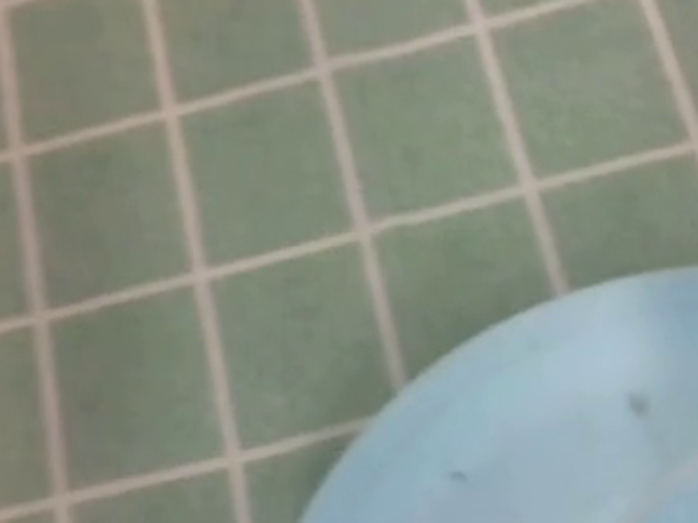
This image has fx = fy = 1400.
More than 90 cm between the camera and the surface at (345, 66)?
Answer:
Nope
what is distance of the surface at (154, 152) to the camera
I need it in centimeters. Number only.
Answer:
38.0
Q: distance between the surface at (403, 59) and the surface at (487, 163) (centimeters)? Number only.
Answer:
4.2
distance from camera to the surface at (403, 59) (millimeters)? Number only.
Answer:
380
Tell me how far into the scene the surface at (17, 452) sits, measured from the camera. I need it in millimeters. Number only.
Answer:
343
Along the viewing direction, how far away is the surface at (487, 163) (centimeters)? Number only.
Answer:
35.7
